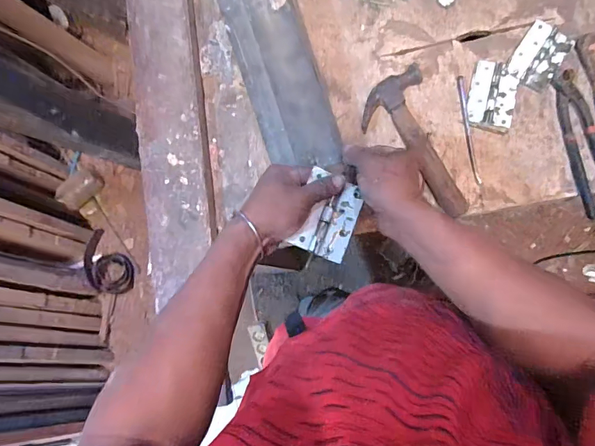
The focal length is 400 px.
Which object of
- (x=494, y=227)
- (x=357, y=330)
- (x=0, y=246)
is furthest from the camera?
(x=0, y=246)

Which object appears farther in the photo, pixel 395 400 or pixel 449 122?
pixel 449 122

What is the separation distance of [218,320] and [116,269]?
45.62 inches

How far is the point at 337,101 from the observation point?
65.2cm

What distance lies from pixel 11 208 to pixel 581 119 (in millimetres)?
1428

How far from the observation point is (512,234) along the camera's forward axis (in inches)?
42.68

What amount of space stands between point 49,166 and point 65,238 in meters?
0.26

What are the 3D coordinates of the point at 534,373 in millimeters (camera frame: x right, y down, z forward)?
(203, 128, 304)

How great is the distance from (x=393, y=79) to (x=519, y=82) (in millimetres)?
194

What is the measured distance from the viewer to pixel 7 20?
4.632 feet

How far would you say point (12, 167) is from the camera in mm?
1360

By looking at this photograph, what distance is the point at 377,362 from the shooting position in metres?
0.31

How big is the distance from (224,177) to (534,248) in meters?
0.92

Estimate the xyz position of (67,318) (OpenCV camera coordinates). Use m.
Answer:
(-0.693, 0.301, 1.338)

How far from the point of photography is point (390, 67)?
63.6cm

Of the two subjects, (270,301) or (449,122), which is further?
(270,301)

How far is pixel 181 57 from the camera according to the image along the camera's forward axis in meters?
0.70

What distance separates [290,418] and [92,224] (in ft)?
4.52

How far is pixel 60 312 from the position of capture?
4.354 feet

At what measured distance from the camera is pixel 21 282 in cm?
126.8

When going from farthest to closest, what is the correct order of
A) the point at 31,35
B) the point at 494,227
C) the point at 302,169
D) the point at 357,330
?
the point at 31,35
the point at 494,227
the point at 302,169
the point at 357,330

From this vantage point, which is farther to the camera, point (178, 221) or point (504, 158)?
point (178, 221)

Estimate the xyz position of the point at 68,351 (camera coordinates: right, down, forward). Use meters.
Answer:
(-0.671, 0.392, 1.292)
